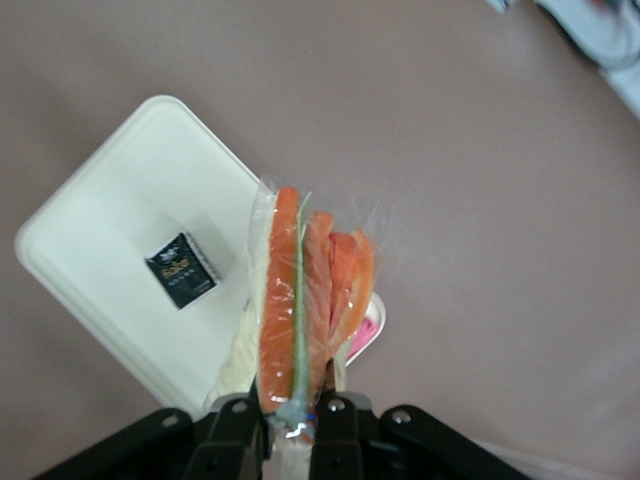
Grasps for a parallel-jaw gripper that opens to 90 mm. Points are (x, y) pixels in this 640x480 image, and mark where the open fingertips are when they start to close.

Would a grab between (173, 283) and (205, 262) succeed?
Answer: No

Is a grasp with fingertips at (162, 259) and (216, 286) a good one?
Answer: No

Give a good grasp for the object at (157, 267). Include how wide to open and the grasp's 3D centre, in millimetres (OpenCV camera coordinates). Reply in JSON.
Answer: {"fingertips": [[163, 240], [209, 298]], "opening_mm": 88, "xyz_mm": [-162, 34, 451]}

